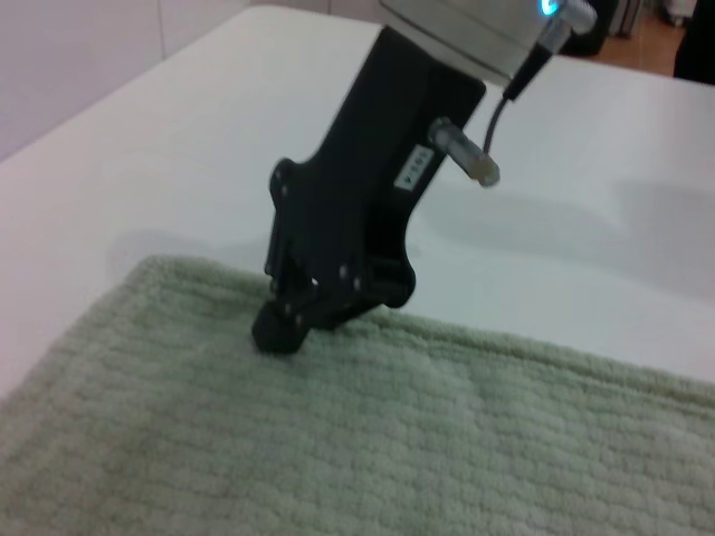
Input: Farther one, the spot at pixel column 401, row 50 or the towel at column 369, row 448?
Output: towel at column 369, row 448
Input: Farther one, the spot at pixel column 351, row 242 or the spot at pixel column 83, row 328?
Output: spot at pixel column 83, row 328
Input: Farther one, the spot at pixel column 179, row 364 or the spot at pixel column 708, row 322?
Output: spot at pixel column 708, row 322
